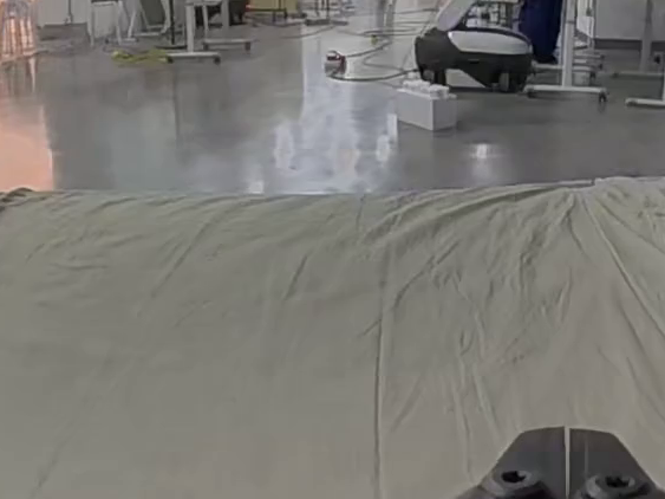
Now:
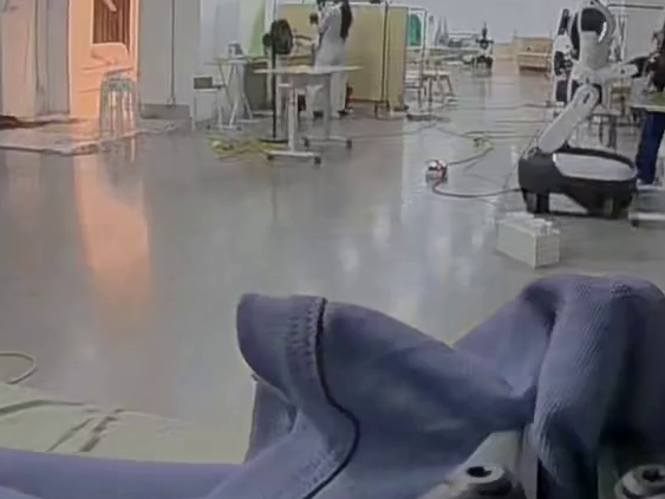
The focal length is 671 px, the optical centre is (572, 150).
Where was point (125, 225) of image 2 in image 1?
[26, 134]
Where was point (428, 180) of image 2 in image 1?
[327, 70]
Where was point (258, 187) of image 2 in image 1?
[158, 91]
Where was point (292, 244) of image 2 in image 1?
[194, 134]
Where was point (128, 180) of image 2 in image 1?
[28, 95]
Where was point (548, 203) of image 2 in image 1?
[445, 78]
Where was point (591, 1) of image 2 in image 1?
out of view
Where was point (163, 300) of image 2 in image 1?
[69, 184]
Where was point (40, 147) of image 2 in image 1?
out of view
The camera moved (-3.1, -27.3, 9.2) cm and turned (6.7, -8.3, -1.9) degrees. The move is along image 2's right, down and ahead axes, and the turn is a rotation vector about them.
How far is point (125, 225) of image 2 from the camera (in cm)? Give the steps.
Match in image 1: (26, 134)
Lens distortion: too large to triangulate
Estimated depth ≈ 332.3 cm
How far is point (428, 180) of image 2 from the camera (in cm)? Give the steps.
Match in image 1: (327, 70)
Lens distortion: too large to triangulate
Estimated depth ≈ 477.5 cm
